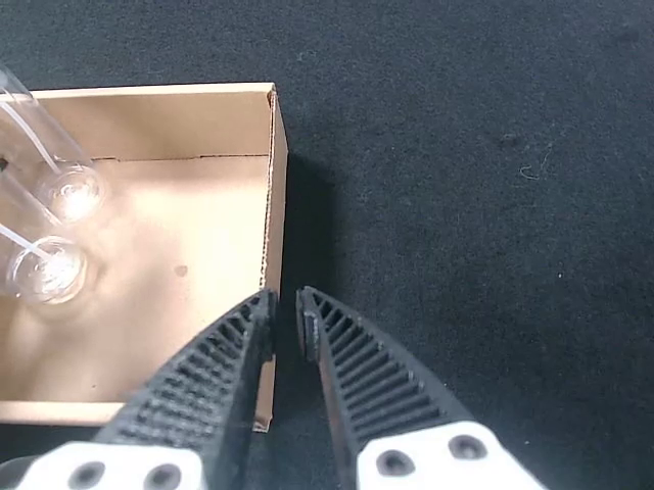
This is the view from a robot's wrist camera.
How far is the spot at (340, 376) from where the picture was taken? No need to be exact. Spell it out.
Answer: Ten centimetres
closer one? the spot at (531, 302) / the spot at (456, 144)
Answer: The spot at (531, 302)
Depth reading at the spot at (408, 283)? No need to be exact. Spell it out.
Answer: Twenty-two centimetres
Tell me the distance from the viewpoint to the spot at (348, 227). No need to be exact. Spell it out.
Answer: Twenty-four centimetres
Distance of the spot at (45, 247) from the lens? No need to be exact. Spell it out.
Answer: Twenty-five centimetres
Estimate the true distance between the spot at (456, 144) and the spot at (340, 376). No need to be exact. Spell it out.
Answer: Eighteen centimetres
